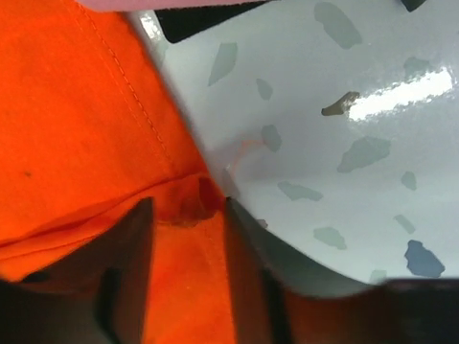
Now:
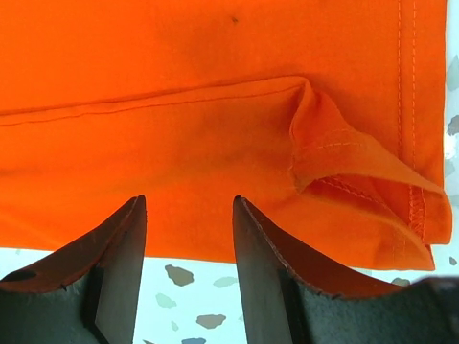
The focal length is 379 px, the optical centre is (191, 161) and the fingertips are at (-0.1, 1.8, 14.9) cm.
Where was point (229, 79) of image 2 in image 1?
[46, 224]
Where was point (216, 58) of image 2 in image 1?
[27, 207]
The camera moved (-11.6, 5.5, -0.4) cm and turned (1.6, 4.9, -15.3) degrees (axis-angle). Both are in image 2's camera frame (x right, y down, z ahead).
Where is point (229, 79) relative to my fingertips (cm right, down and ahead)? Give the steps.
Match in image 1: (46, 224)
Lens distortion: small
Without the rotation = (46, 224) rotated by (-1.6, -4.9, 15.3) degrees = (-6, 191)
Disparity in x = -6 - 229 = -235 px
Pixels from centre = -6 - 191 = -197 px
Depth = (focal length * move right - pixels from centre * move ahead) / disparity = (379 * (-11.6) - (-197) * (-0.4)) / (-235) = (-4396.4 - 78.8) / (-235) = -4475.2 / (-235) = 19.0 cm
Right of the camera = (x - centre x) * depth / focal length = (229 - 191) * 19.0 / 379 = 1.9 cm
Down from the camera = (y - centre y) * depth / focal length = (79 - 161) * 19.0 / 379 = -4.1 cm
From the fingertips = (right, down, depth) - fingertips = (1.9, -4.1, 19.0) - (-0.1, 1.8, 14.9) = (2.0, -5.9, 4.1) cm
Is that point where the fingertips would close? no
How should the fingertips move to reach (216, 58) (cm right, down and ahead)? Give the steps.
Match in image 1: (27, 207)
Lens distortion: small
Without the rotation = (27, 207) rotated by (-1.6, -4.9, 15.3) degrees = (-21, 168)
Disparity in x = -21 - 216 = -237 px
Pixels from centre = -21 - 191 = -212 px
Depth = (focal length * move right - pixels from centre * move ahead) / disparity = (379 * (-11.6) - (-212) * (-0.4)) / (-237) = (-4396.4 - 84.8) / (-237) = -4481.2 / (-237) = 18.9 cm
Right of the camera = (x - centre x) * depth / focal length = (216 - 191) * 18.9 / 379 = 1.2 cm
Down from the camera = (y - centre y) * depth / focal length = (58 - 161) * 18.9 / 379 = -5.1 cm
From the fingertips = (right, down, depth) - fingertips = (1.2, -5.1, 18.9) - (-0.1, 1.8, 14.9) = (1.3, -6.9, 4.0) cm
Is that point where the fingertips would close? no
